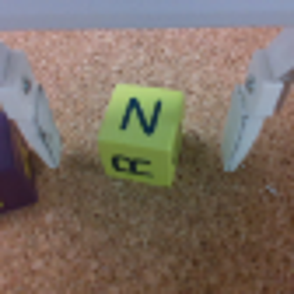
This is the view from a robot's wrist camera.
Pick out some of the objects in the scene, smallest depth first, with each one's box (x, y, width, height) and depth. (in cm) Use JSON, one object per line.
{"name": "yellow-green letter cube", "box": [98, 84, 88, 102], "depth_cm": 16.4}
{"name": "dark purple box", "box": [0, 112, 38, 102], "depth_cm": 16.9}

